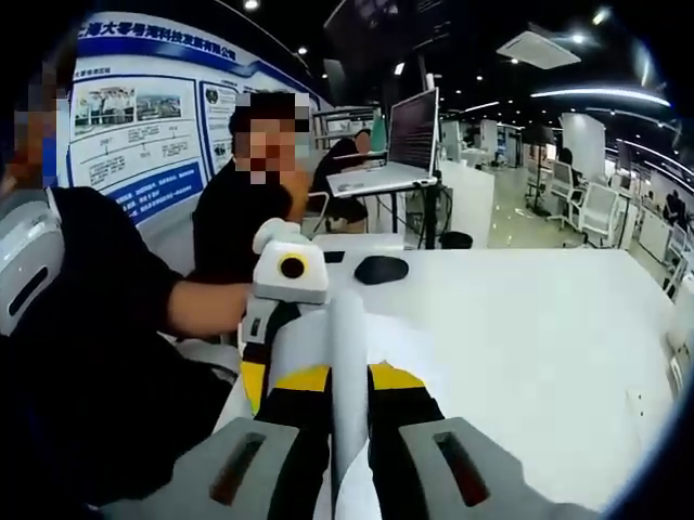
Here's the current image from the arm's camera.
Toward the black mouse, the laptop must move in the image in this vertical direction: down.
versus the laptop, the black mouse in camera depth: closer
